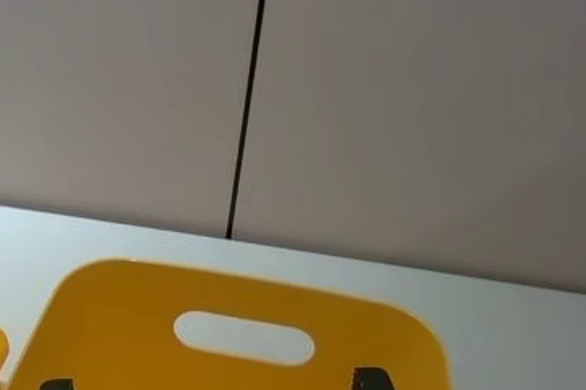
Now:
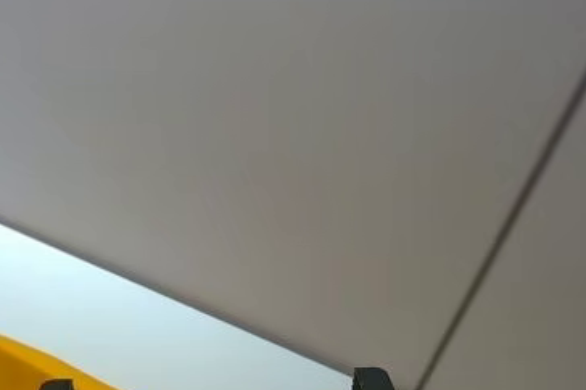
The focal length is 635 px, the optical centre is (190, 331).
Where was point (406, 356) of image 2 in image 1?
[207, 200]
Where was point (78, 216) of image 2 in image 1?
out of view
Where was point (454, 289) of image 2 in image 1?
[227, 110]
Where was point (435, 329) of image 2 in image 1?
[222, 158]
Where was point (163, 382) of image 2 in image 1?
out of view
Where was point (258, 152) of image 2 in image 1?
out of view
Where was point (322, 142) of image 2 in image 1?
out of view
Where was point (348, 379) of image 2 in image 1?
[158, 234]
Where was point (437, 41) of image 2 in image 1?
out of view
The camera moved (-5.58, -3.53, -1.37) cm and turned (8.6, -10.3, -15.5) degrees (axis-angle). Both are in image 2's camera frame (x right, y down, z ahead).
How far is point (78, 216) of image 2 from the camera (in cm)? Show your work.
Match in image 1: out of view, so can't triangulate
Estimated depth: about 62.3 cm
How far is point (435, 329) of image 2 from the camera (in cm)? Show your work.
Match in image 1: (222, 158)
Lens distortion: small
Without the rotation = (222, 158) rotated by (-8.6, 10.3, 15.5) degrees = (368, 283)
Parallax in x = 368 - 435 = -67 px
Pixels from centre = 368 - 190 = 178 px
Depth = (focal length * move right - pixels from centre * move ahead) / parallax = (635 * (-5.58) - 178 * (-1.37)) / (-67) = (-3543.3 - (-243.86)) / (-67) = -3299.44 / (-67) = 49.2 cm
